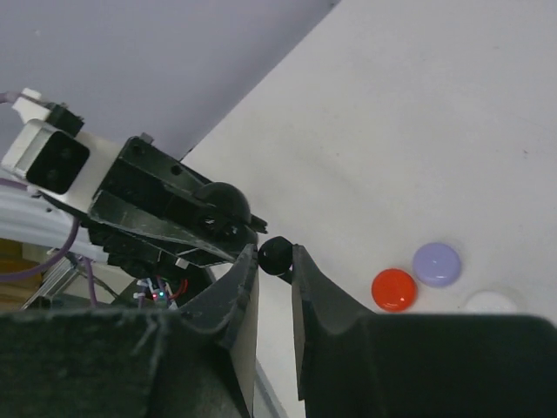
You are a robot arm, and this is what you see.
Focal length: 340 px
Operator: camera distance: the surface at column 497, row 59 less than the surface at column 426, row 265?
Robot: no
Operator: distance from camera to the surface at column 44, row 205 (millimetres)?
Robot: 378 mm
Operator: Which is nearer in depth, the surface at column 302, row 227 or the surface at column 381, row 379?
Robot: the surface at column 381, row 379
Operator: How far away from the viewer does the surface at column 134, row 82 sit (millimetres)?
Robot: 671 mm
